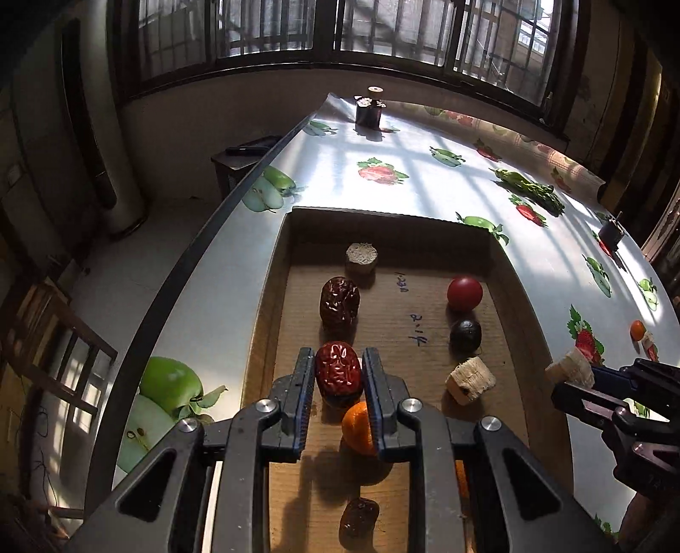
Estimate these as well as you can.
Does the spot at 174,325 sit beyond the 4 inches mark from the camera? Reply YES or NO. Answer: YES
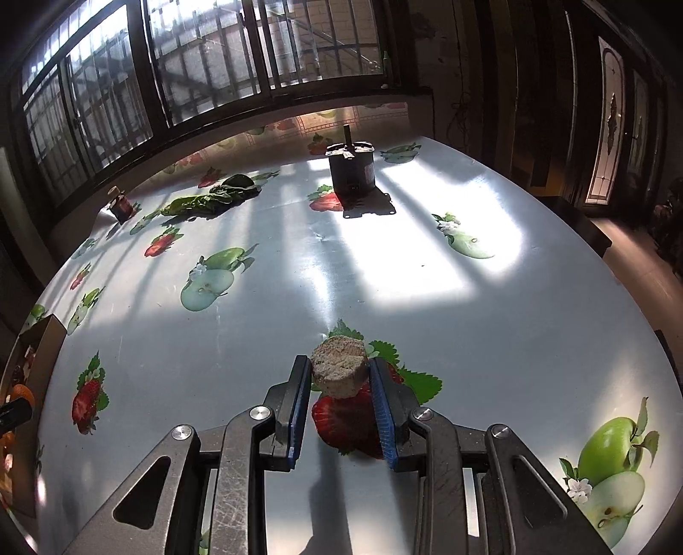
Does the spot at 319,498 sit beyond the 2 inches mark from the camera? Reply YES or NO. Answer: YES
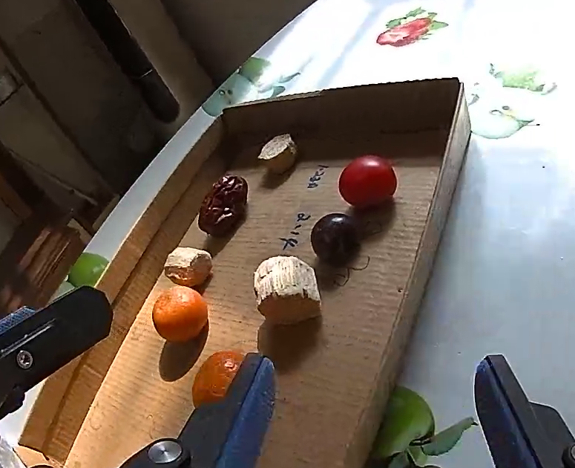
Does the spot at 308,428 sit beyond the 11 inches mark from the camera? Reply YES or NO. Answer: NO
